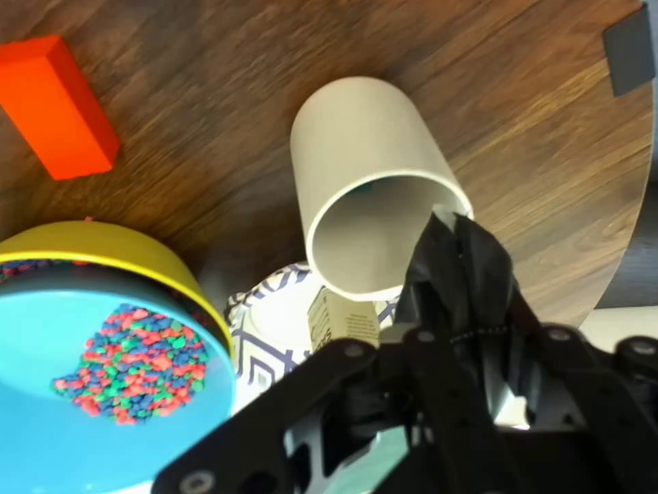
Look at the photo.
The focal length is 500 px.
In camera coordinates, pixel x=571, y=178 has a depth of 35.4 cm.
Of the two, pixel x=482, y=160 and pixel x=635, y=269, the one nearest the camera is pixel x=482, y=160.
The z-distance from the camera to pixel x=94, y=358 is 36.5 cm.
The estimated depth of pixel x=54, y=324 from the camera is 35.2 cm.
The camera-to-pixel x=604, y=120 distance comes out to 32.3 cm.
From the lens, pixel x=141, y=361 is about 36.6 cm away.
